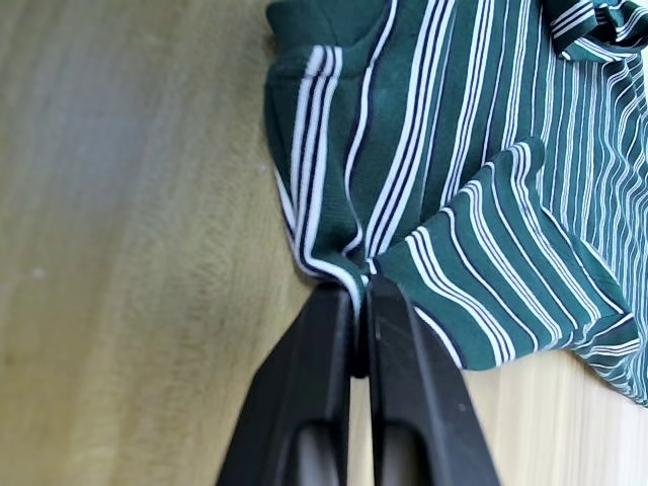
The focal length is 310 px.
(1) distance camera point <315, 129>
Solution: I'd say 4.1 inches.
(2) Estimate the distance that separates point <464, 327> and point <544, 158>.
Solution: Close to 5.6 inches.
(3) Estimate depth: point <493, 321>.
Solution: That's 6.0 inches.
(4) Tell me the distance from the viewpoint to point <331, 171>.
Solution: I'd say 4.2 inches.
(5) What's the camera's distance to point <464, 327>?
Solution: That's 5.5 inches.
